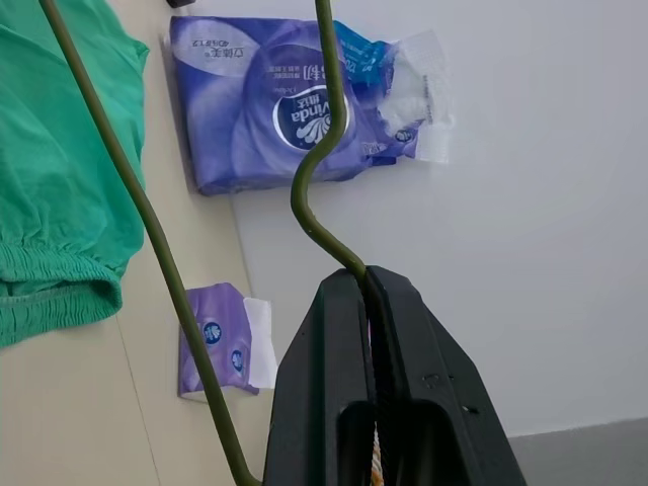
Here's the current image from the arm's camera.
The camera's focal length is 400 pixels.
what is distance of pixel <23, 51> to the camera -> 27.9 cm.
Compute the depth of pixel <280, 274> in camera coordinates. -> Pixel <280, 274> sits about 71.7 cm away.
Estimate the camera's range to pixel <464, 245>. -> Somewhere near 70.8 cm.
What's the range from the camera to pixel <89, 209>? -> I'd estimate 30.5 cm.
